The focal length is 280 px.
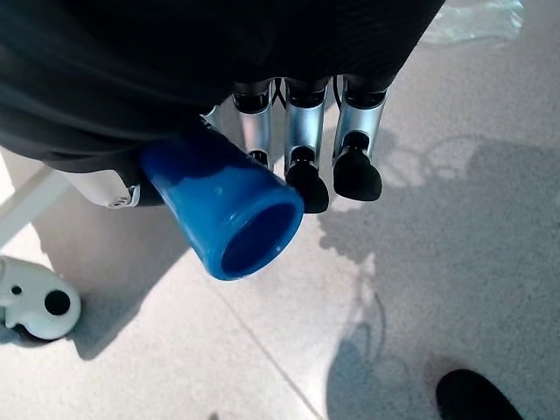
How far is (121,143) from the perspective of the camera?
7.7 centimetres

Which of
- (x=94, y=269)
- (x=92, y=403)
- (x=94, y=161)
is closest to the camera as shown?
(x=94, y=161)

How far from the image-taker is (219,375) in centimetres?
38.7

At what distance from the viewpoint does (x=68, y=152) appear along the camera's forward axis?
75mm

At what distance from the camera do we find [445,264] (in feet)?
1.250

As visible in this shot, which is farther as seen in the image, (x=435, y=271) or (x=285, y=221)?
(x=435, y=271)

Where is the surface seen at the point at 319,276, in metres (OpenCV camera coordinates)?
(0.077, 0.078, 0.408)

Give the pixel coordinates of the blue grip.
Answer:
(222, 215)

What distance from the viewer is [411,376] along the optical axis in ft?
1.152

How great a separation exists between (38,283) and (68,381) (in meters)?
0.160

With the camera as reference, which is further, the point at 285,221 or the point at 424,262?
the point at 424,262

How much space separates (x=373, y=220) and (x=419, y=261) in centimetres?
8.3

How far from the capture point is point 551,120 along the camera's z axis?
0.407m

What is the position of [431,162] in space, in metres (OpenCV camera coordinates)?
(0.250, -0.093, 0.423)

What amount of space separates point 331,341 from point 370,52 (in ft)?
1.223

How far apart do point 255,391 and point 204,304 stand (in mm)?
138

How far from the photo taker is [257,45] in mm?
67

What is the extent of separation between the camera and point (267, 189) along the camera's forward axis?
0.274ft
